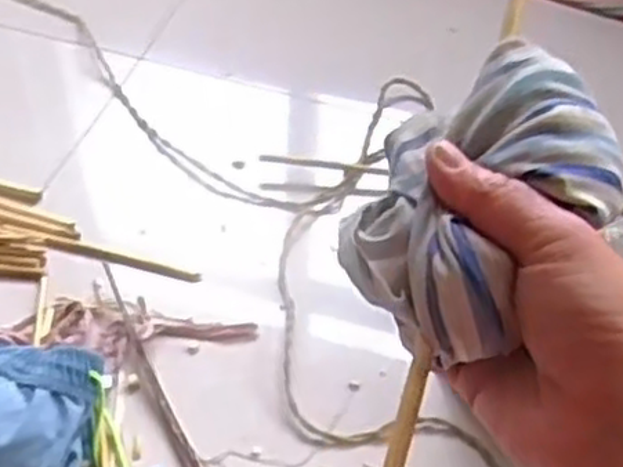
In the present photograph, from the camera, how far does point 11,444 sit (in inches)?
31.50

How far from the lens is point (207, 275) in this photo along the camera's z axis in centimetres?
103.0

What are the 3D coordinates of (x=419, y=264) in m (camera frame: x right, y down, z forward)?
(0.036, 0.011, 0.314)

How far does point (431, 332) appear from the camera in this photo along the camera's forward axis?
31.0 cm

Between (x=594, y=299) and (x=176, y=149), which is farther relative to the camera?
(x=176, y=149)

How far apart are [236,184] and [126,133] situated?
0.514ft

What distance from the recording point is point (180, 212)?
109.7 centimetres

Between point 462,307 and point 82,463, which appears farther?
point 82,463

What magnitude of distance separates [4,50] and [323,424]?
0.685m

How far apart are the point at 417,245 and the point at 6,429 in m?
0.595

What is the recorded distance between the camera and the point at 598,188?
1.012 feet

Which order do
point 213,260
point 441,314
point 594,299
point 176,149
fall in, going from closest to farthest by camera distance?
point 594,299
point 441,314
point 213,260
point 176,149

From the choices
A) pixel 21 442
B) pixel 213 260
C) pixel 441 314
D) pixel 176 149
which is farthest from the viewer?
pixel 176 149

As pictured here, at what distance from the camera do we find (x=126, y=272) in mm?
1007

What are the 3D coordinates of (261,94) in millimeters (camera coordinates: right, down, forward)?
(-67, -188, 1262)

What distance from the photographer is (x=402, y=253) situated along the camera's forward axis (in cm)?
31.8

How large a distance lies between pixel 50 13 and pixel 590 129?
1130mm

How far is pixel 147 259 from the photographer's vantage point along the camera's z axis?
1.030 m

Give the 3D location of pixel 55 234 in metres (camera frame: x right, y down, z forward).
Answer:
(-0.281, 0.001, 1.028)

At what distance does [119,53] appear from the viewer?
1.278 metres

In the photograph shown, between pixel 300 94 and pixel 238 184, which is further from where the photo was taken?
pixel 300 94

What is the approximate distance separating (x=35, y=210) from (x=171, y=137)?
0.210 meters

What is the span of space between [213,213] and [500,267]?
0.827m
